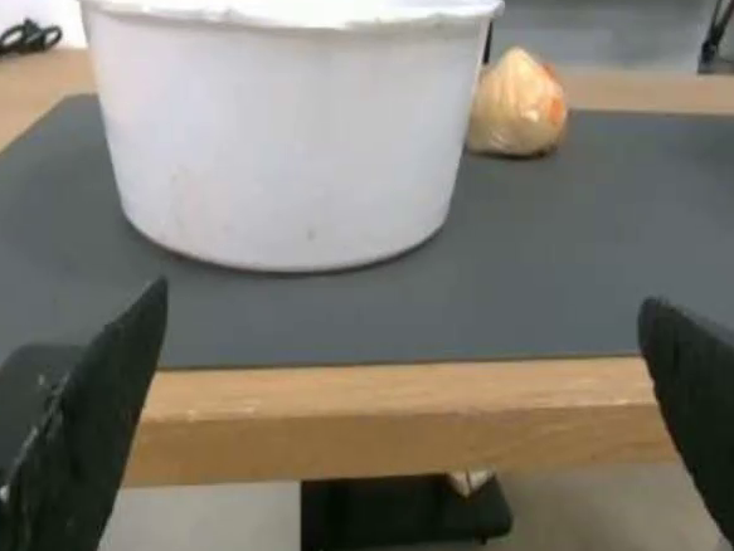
Question: Camera-to-bowl at [285, 111] range? No need to be exact.
Answer: Depth: 26 cm.

Question: Say whether the point at [59, 91] sits closer to the lens than the point at [485, 379] does.
Answer: no

Question: Is distance camera to the point at [545, 10] smaller than 100 cm?
Answer: no

Question: From this vantage point, how far off is the point at [440, 539]? No need to be exact.
Answer: I'd estimate 122 cm.

Question: Tell me which of the point at [135, 242] and the point at [305, 135] sits nearer to the lens.
Answer: Pretty sure it's the point at [305, 135].

Question: depth of the point at [565, 359]
No need to be exact.
Answer: About 27 cm.

